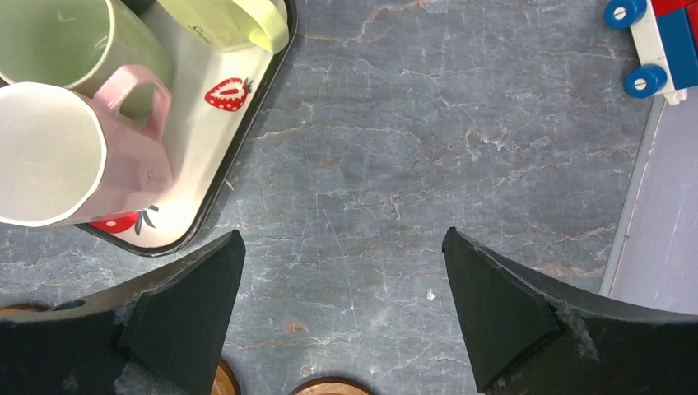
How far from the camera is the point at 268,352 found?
0.316 meters

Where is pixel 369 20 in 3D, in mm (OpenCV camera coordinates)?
(20, -162, 322)

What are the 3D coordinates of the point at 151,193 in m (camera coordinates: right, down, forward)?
(-0.148, -0.004, 0.268)

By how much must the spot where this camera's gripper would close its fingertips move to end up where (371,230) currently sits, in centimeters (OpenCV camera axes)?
(2.3, 1.1, 17.0)

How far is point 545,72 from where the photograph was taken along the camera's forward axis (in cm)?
32.5

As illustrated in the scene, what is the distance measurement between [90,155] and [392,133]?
0.819ft

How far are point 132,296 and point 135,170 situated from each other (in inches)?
7.21

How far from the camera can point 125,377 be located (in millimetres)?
71

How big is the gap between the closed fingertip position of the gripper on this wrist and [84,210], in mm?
161

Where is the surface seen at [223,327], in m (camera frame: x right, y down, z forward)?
(-0.044, 0.045, 0.125)

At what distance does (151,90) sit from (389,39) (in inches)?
8.00

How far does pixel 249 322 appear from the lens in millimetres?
316

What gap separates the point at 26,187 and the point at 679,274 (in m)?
0.520

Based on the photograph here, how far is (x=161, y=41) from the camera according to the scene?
31.3 centimetres

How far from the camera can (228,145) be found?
0.311 meters

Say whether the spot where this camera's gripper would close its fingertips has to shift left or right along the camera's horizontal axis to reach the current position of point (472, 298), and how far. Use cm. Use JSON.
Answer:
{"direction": "right", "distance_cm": 4.3}

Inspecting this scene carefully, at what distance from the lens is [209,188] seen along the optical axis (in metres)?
0.302

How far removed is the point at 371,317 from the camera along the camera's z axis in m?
0.318

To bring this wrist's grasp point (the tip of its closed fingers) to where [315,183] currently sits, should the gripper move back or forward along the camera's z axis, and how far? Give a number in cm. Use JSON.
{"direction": "forward", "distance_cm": 17.0}

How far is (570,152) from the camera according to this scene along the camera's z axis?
0.324 m

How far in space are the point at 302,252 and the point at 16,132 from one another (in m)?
0.211

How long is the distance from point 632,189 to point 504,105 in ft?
0.468
